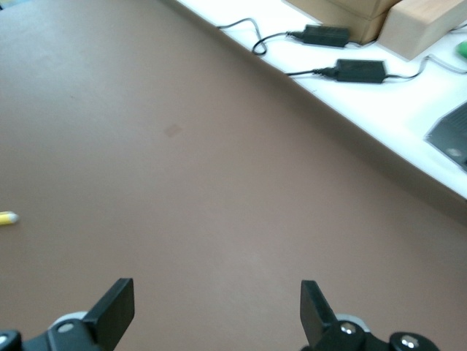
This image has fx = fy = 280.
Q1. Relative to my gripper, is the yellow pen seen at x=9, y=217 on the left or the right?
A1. Left for the yellow pen seen at x=9, y=217.

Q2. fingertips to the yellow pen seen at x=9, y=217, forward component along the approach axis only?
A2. Around 280 millimeters to go.

